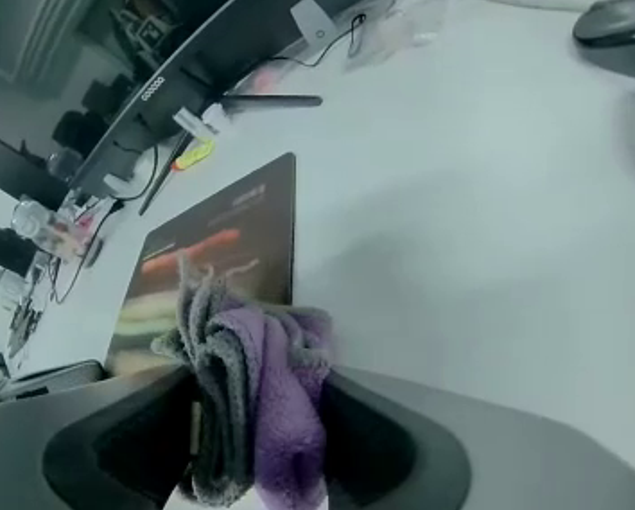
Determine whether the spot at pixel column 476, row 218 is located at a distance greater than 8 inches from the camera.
No.

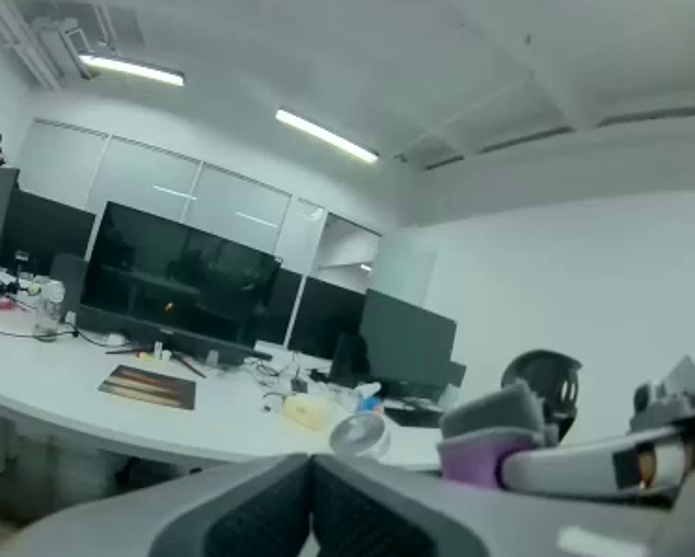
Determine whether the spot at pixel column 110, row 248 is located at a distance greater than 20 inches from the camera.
Yes.

